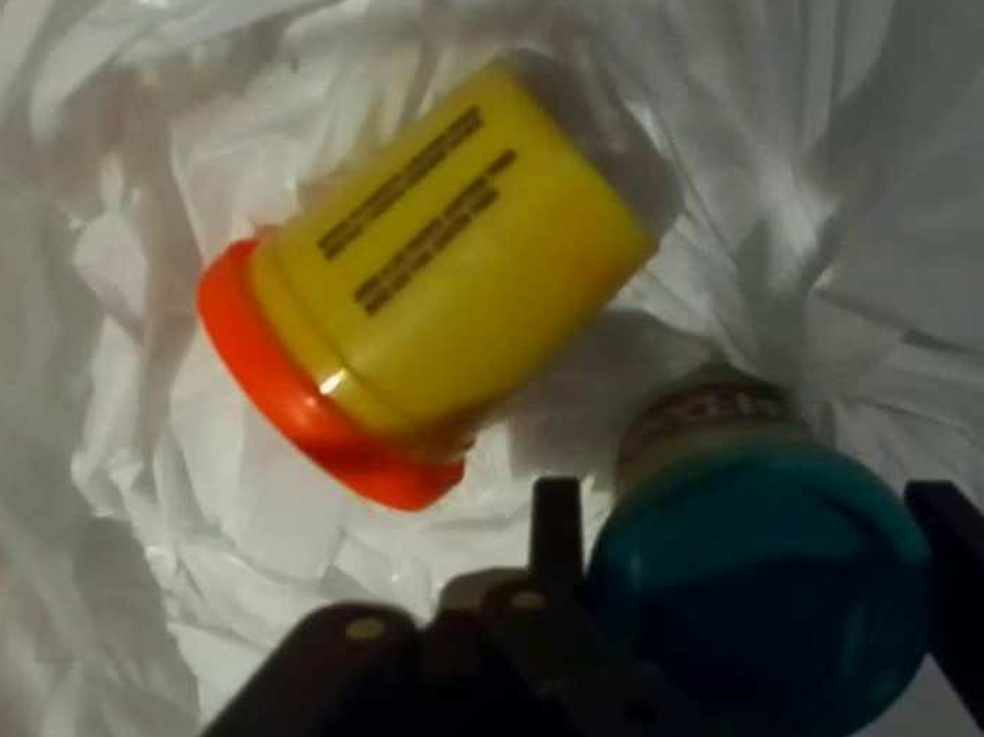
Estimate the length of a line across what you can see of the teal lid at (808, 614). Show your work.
Real size ≈ 4.6 cm
Opposite edges: (656, 475), (898, 696)
Apparent size = √((898 - 656)² + (696 - 475)²) = 328 px
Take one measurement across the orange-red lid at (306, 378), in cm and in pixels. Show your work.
Real size ≈ 4.7 cm
Opposite edges: (206, 270), (425, 506)
Apparent size = √((425 - 206)² + (506 - 270)²) = 322 px
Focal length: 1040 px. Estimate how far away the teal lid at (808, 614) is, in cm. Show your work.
Depth = focal length · real size / apparent size = 1040 · 4.6 / 328 = 14.6 cm
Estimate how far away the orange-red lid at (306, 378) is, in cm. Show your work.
Depth = focal length · real size / apparent size = 1040 · 4.7 / 322 = 15.2 cm
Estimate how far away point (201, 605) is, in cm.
20.8
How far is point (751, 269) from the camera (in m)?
0.17
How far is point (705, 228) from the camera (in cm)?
16.9
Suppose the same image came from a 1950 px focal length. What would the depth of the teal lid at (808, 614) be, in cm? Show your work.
Depth = focal length · real size / apparent size = 1950 · 4.6 / 328 = 27.3 cm
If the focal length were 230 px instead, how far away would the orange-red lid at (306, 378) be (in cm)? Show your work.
Depth = focal length · real size / apparent size = 230 · 4.7 / 322 = 3.4 cm
